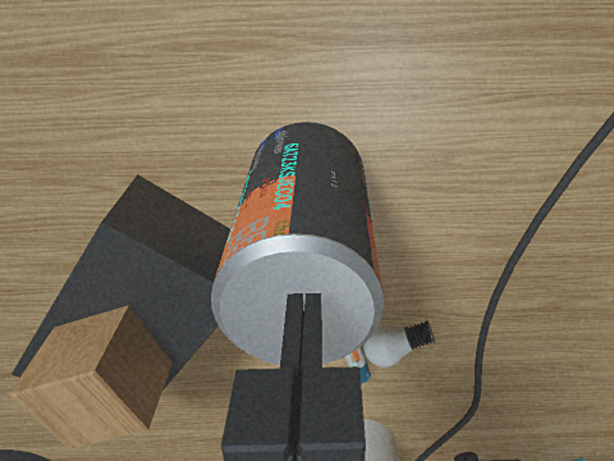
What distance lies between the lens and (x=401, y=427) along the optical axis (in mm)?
410

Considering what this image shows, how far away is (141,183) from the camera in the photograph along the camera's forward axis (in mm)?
282

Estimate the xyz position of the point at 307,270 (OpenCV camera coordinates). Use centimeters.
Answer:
(0.0, 1.4, 16.8)

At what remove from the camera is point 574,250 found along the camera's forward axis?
1.001ft

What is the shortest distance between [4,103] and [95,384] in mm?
159

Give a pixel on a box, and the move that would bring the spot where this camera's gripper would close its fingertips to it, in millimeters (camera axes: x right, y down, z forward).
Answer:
(146, 273), offset (-84, -6, 87)

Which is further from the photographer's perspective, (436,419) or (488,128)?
(436,419)

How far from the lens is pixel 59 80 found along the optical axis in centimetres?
25.9

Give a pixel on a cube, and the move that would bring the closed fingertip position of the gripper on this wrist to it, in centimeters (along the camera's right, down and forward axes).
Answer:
(95, 379), offset (-9.9, 4.2, 6.1)

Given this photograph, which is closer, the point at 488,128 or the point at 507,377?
the point at 488,128

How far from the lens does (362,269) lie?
170 mm

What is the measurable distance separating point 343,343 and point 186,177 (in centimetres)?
15.2

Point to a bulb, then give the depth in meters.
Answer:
(397, 342), 0.325 meters

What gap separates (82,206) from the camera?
0.987 ft

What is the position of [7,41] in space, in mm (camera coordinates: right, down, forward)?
(-151, -95, 250)

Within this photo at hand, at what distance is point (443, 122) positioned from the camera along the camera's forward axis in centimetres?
26.2

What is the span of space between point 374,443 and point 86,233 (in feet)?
0.892

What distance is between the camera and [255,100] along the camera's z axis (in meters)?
0.260

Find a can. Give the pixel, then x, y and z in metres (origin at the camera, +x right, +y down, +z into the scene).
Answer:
[301, 245], at (-0.002, 0.005, 0.165)

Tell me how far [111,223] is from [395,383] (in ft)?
0.825
